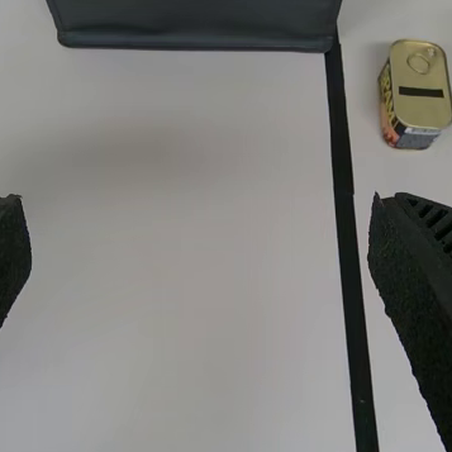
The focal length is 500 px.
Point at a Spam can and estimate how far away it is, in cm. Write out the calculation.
Position in the image: (413, 81)
Edge pixels: (414, 40), (418, 148)
Size in the image = √((418 − 414)² + (148 − 40)²) = 108 px
Real size ≈ 10.9 cm
Distance = focal length × real size / size in the image = 500 × 10.9 / 108 = 50.5 cm
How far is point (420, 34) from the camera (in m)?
0.560
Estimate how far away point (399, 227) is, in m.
0.099
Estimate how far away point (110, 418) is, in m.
0.390
